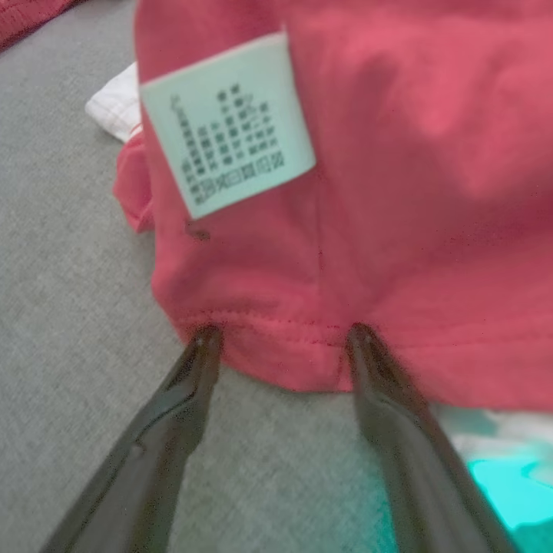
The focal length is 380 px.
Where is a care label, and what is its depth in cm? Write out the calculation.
Position in the image: (229, 123)
Edges: (164, 154), (298, 99)
Size in the image = sqrt((298 - 164)^2 + (154 - 99)^2) = 145 px
True size ≈ 2.9 cm
Distance = focal length * true size / size in the image = 380 * 2.9 / 145 = 7.6 cm
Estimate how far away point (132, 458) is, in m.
0.070
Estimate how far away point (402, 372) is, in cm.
8.6
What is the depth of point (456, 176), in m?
0.071
